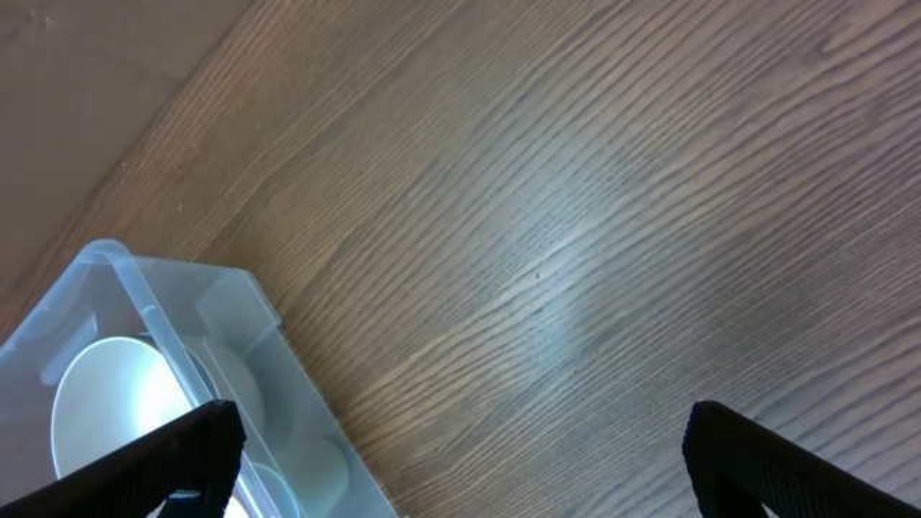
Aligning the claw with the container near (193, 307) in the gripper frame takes 21.1 cm to the left and 11.8 cm down.
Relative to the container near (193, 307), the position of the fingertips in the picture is lower.
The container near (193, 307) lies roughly 34.5 cm from the fingertips.
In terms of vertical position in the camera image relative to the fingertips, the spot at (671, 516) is further down.
